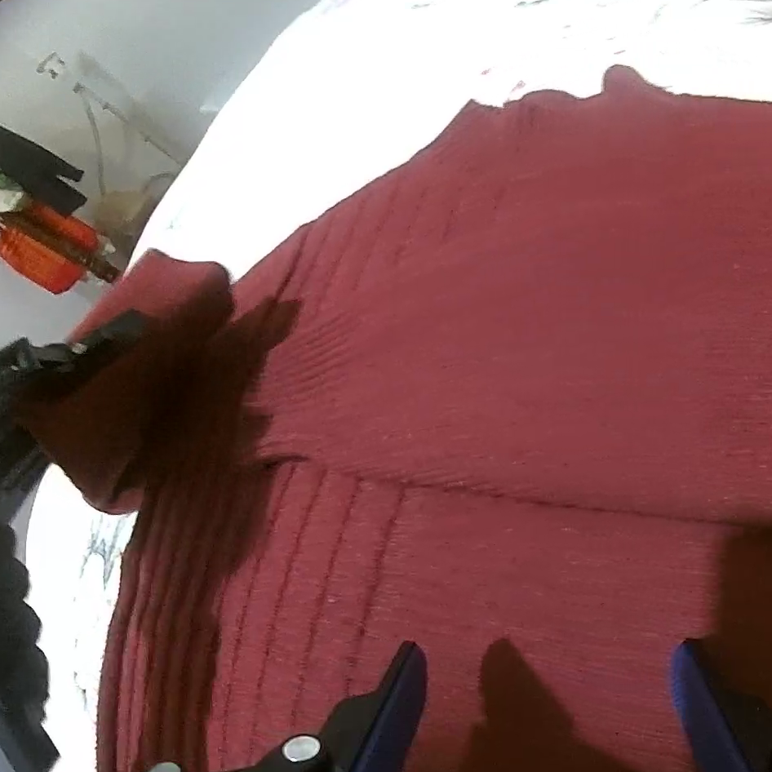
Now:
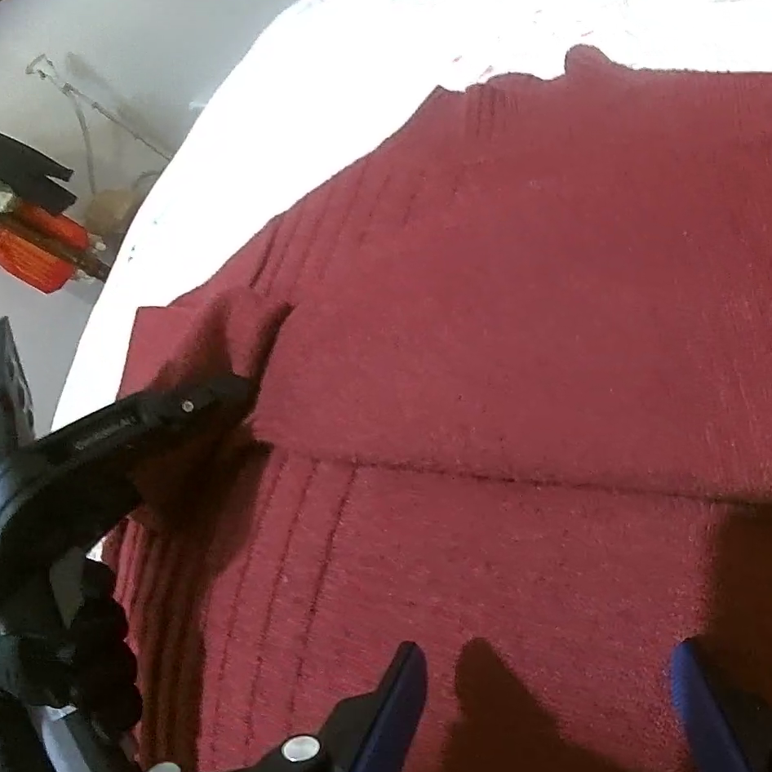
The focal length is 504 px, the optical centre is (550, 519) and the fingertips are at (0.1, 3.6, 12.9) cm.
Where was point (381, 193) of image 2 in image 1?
[418, 206]
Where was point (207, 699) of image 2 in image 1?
[214, 704]
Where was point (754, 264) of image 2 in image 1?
out of view
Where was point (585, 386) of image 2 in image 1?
[625, 408]
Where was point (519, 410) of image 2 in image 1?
[555, 429]
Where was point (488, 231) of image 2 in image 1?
[534, 250]
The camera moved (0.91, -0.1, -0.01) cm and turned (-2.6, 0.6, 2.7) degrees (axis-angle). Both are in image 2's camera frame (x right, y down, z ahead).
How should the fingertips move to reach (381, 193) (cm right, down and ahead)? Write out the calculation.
Match in image 1: (418, 206)
Lens distortion: too large to triangulate
Depth by eye ≈ 22.6 cm
Right of the camera ≈ -9.5 cm
Down from the camera ≈ -18.2 cm
From the fingertips = (right, down, depth) − fingertips = (-9.5, -18.2, 22.6) − (0.1, 3.6, 12.9) = (-9.6, -21.8, 9.7) cm
Would the fingertips close on that exact spot? no
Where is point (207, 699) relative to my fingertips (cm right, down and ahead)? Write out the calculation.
Match in image 1: (214, 704)
Lens distortion: too large to triangulate
Depth by eye ≈ 17.3 cm
Right of the camera ≈ -15.1 cm
Down from the camera ≈ 7.9 cm
From the fingertips = (right, down, depth) − fingertips = (-15.1, 7.9, 17.3) − (0.1, 3.6, 12.9) = (-15.2, 4.3, 4.4) cm
Would the fingertips close on that exact spot? no
